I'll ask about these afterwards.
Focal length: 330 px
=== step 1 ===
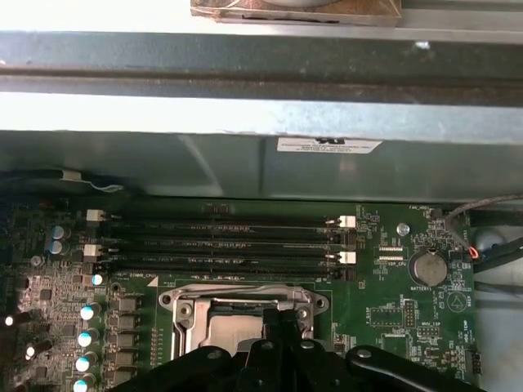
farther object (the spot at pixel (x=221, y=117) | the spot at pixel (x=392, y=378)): The spot at pixel (x=392, y=378)
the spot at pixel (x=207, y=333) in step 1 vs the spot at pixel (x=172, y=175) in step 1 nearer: The spot at pixel (x=172, y=175) in step 1
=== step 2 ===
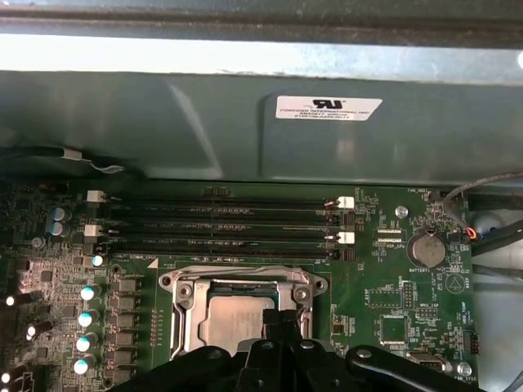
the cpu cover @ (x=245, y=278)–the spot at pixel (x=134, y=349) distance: 7.8 cm
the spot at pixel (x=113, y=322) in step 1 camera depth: 19.5 cm
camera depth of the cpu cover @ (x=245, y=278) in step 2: 19.7 cm
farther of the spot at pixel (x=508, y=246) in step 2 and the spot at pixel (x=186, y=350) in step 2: The spot at pixel (x=508, y=246) in step 2
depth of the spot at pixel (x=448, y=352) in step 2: 19.5 cm
